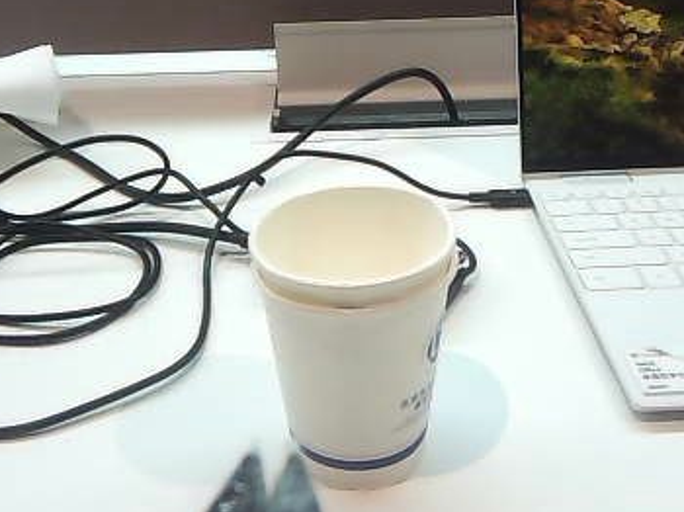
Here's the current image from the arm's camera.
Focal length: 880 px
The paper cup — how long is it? 110 millimetres.
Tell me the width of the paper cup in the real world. About 59 millimetres.
